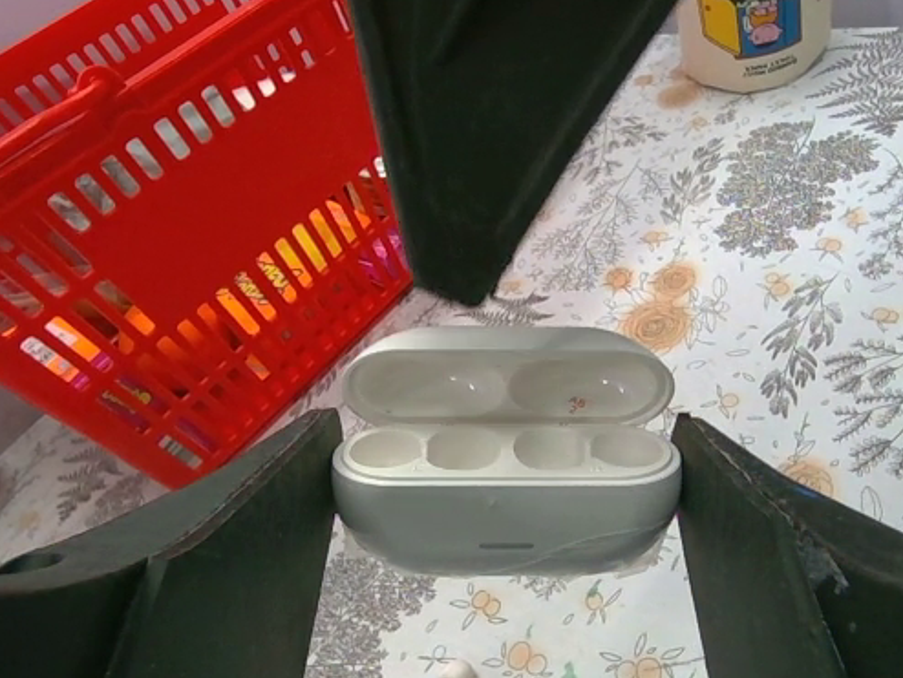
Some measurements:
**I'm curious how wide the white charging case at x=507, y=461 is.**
Best guess: 6.4 cm.

